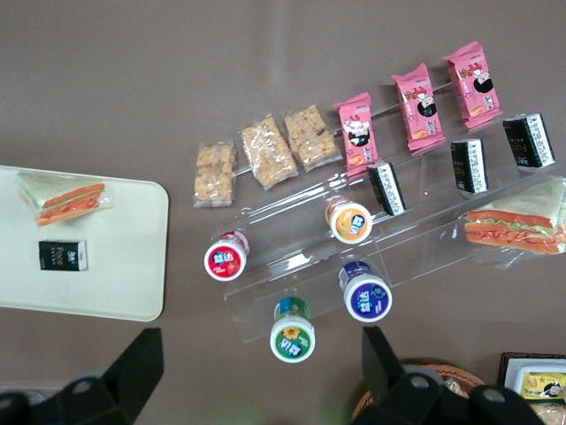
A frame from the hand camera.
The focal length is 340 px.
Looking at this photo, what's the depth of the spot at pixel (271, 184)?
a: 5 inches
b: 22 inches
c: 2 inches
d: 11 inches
b: 22 inches
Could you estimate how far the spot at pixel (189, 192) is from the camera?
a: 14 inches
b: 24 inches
b: 24 inches
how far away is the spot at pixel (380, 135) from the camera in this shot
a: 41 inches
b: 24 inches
b: 24 inches
